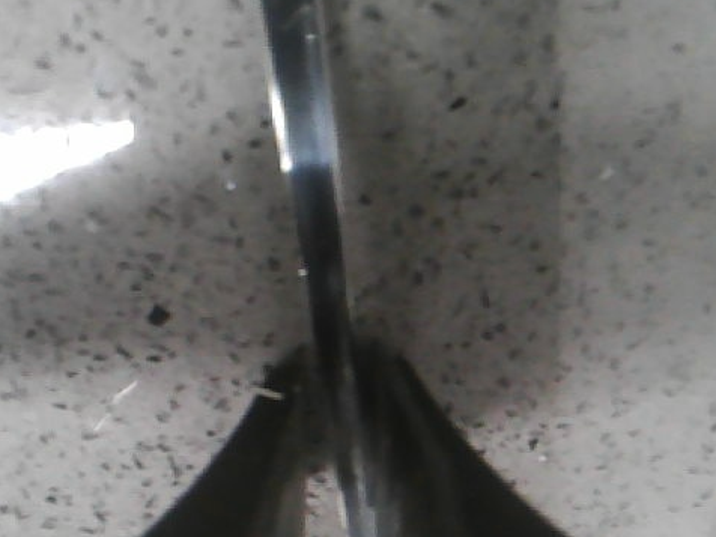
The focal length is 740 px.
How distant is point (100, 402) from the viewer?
0.120m

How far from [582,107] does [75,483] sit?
10.2 centimetres

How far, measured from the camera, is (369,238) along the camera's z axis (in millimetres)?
115

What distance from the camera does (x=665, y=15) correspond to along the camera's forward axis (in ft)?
0.357

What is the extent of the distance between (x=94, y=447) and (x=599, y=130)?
3.75 inches

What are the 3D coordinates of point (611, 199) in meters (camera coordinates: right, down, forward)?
(0.040, -0.011, 0.120)

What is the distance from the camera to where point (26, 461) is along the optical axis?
0.399 feet

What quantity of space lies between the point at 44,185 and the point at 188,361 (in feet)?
0.117

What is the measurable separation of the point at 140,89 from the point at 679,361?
0.334ft

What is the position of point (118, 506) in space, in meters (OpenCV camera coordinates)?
(-0.041, 0.040, 0.128)

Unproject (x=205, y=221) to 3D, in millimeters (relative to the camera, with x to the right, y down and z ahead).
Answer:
(-23, -7, 109)

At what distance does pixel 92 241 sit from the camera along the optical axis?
0.355ft

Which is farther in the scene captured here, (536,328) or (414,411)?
(536,328)

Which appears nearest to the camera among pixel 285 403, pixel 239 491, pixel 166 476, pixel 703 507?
pixel 239 491

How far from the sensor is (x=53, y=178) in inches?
4.06

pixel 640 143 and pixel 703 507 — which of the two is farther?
pixel 703 507

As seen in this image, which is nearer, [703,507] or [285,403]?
[285,403]

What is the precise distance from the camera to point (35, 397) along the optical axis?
0.117 meters

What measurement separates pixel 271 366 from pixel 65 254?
3.7 centimetres

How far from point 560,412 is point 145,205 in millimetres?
81

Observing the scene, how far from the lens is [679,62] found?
0.112m

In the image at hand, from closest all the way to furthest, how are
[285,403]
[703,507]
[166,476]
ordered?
[285,403]
[166,476]
[703,507]

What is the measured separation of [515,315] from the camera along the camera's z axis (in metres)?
0.126
